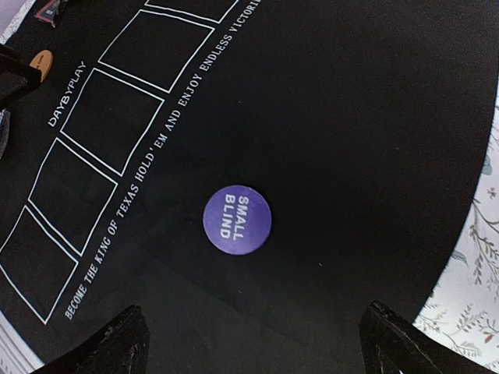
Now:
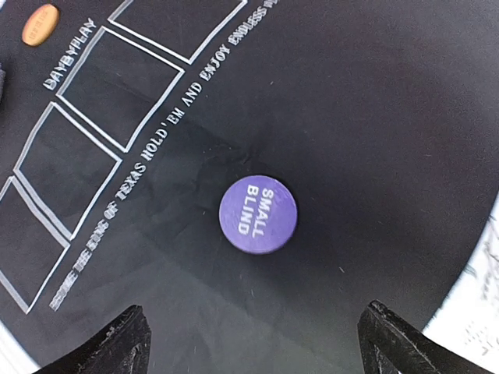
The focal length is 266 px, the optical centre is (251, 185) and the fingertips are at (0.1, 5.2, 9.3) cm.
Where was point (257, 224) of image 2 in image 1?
[236, 229]
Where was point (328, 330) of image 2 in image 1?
[315, 323]
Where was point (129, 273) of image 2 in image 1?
[131, 281]
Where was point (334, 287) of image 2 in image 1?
[314, 282]
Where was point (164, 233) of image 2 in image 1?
[159, 244]
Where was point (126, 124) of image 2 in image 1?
[120, 151]
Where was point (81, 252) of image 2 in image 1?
[90, 265]
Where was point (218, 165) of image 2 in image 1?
[199, 180]
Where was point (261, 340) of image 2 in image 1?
[253, 336]
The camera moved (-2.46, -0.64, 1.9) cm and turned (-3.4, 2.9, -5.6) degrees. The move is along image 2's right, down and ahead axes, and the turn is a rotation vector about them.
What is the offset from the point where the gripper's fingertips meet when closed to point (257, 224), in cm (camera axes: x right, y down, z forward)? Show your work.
In image 1: (236, 229)
Lens distortion: small
Corrected for the turn = (236, 229) rotated by (3.4, -2.9, 5.6) degrees = (219, 211)
Disparity in x = 219 - 257 = -38 px
Pixels from centre = 219 - 251 = -32 px
Depth = (focal length · move right - pixels from centre · move ahead) / disparity = (266 · (-2.46) - (-32) · 1.9) / (-38) = (-654.36 - (-60.8)) / (-38) = -593.56 / (-38) = 15.6 cm
Right of the camera = (x - centre x) · depth / focal length = (257 - 251) · 15.6 / 266 = 0.4 cm
Down from the camera = (y - centre y) · depth / focal length = (224 - 185) · 15.6 / 266 = 2.3 cm
Offset = (right, down, depth) - fingertips = (0.4, 2.3, 15.6) - (0.1, 5.2, 9.3) = (0.3, -2.9, 6.3) cm
Between the fingers? no
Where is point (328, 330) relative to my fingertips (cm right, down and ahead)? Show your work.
In image 1: (315, 323)
Lens distortion: too large to triangulate
Depth by eye ≈ 15.5 cm
Right of the camera ≈ 5.2 cm
Down from the camera ≈ 9.7 cm
Offset = (right, down, depth) - fingertips = (5.2, 9.7, 15.5) - (0.1, 5.2, 9.3) = (5.1, 4.5, 6.2) cm
Between the fingers? no
